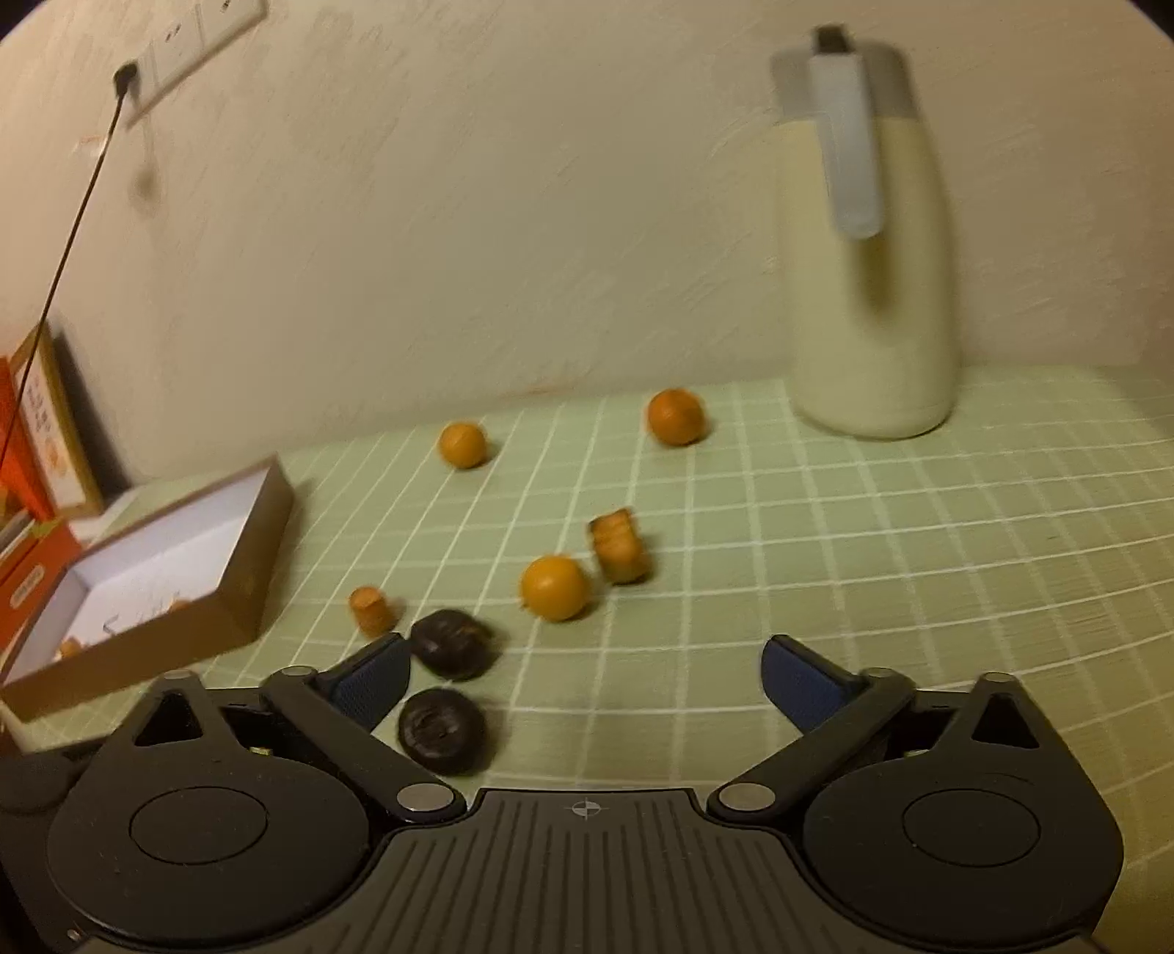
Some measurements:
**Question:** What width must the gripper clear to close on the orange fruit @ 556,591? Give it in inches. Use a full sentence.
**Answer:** The estimated width of the orange fruit @ 556,591 is 1.3 inches.

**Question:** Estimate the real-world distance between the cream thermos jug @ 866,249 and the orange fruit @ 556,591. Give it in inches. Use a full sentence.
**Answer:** The real-world distance between the cream thermos jug @ 866,249 and the orange fruit @ 556,591 is approximately 10.3 inches.

